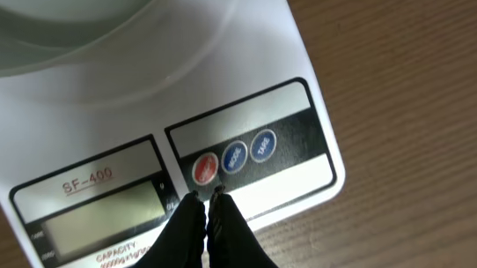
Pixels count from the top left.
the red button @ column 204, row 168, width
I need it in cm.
1.1 centimetres
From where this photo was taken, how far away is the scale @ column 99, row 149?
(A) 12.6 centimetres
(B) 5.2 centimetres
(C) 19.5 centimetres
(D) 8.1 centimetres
(A) 12.6 centimetres
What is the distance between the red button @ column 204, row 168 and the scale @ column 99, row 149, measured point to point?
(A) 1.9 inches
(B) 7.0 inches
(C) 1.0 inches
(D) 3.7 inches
(A) 1.9 inches
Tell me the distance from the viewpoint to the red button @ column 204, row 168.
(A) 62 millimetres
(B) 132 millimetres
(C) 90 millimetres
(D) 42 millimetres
(B) 132 millimetres
